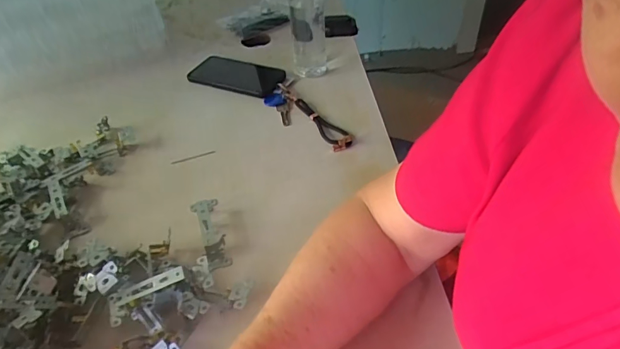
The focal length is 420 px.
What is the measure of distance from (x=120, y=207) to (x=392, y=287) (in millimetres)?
348

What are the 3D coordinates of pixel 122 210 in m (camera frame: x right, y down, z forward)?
(-0.233, 0.045, 0.524)

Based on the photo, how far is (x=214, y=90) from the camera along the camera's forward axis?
720 millimetres

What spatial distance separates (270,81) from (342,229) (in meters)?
0.408

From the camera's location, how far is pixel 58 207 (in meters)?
0.510

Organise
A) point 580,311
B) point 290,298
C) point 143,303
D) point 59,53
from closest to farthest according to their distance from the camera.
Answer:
point 580,311 < point 290,298 < point 143,303 < point 59,53

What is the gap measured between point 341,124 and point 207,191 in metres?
0.227

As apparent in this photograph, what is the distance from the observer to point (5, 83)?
701 millimetres

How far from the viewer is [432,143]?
1.109 ft

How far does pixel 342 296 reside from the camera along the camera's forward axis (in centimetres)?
35.7

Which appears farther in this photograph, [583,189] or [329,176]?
[329,176]

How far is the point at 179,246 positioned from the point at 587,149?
1.339 feet

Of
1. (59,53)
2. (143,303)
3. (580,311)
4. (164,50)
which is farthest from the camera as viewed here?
(164,50)

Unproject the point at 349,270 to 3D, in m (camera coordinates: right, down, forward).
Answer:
(0.034, 0.083, 0.364)

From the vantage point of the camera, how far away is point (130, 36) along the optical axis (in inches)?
29.86

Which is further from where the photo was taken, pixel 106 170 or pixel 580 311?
pixel 106 170

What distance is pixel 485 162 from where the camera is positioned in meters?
0.287

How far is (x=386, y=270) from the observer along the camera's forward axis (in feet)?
1.276

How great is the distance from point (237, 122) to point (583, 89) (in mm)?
493

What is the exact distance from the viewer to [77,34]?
69.8cm

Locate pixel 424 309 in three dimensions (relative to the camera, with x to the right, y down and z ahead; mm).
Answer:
(113, 133, 418)

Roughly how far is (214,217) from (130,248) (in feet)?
0.356
